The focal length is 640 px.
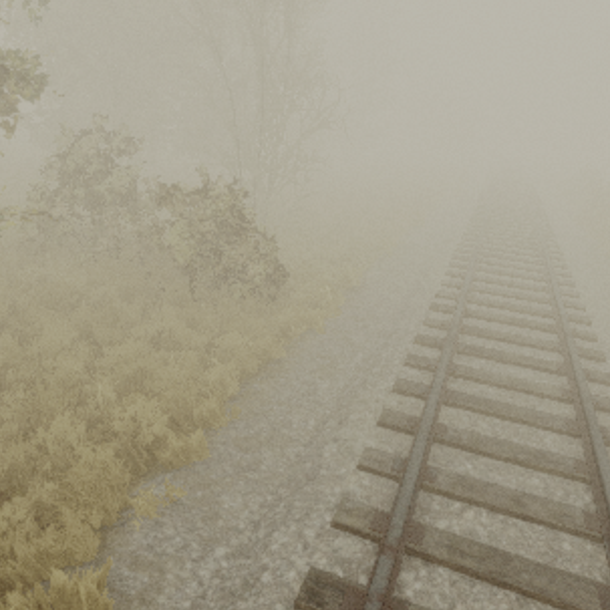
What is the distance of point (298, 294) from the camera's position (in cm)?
1291

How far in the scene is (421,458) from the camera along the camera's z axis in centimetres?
620

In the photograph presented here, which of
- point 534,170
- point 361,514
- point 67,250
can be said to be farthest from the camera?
point 534,170

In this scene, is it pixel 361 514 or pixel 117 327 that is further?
pixel 117 327

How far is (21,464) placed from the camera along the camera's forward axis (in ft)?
19.8

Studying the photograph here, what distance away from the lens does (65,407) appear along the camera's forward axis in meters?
6.94

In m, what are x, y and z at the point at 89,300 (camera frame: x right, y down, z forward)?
(-3.96, -0.08, 11.26)

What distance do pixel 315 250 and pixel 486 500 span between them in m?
11.5

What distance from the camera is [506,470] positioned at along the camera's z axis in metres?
6.75

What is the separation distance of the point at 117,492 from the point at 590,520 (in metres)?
3.98

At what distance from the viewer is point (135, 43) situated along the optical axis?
78.6 ft

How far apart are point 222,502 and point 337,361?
154 inches

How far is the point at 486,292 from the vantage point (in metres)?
13.5

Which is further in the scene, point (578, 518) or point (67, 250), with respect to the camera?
point (67, 250)

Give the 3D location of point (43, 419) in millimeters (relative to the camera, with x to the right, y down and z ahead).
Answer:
(-2746, 1205, 6403)

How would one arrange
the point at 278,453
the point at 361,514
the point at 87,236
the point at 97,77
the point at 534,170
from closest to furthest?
the point at 361,514, the point at 278,453, the point at 87,236, the point at 97,77, the point at 534,170

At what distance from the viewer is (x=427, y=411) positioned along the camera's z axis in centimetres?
718

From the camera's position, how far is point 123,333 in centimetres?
954

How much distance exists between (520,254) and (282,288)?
25.0 feet

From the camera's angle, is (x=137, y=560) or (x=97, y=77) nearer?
(x=137, y=560)

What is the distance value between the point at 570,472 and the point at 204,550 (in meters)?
3.70

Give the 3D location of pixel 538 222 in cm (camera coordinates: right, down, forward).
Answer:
(725, -275, 2275)
